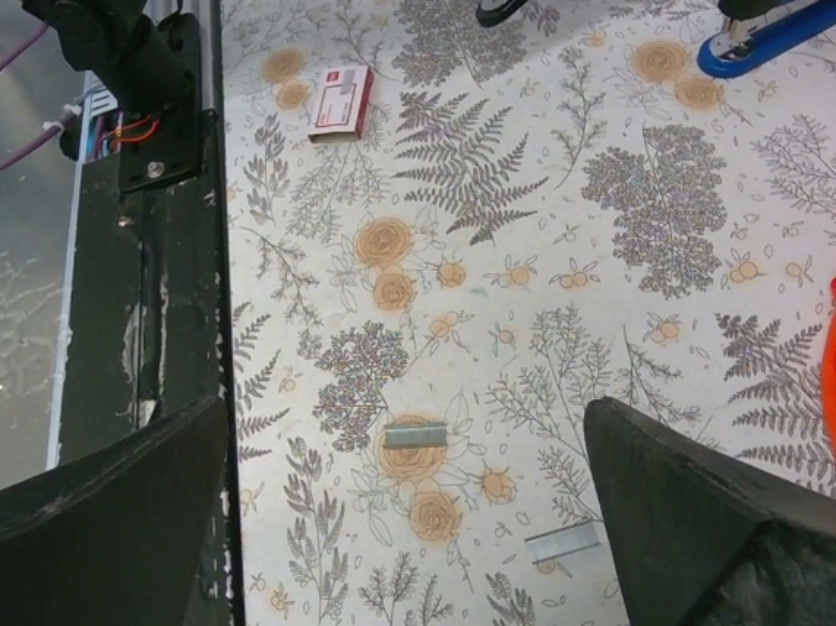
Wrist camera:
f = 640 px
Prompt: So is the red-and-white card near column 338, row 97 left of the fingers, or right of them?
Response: Left, I think.

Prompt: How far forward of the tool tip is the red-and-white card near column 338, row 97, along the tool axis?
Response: Looks like 14.7 in.

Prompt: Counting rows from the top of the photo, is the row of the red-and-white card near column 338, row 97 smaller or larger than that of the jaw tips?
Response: The row number is smaller for the red-and-white card near column 338, row 97.

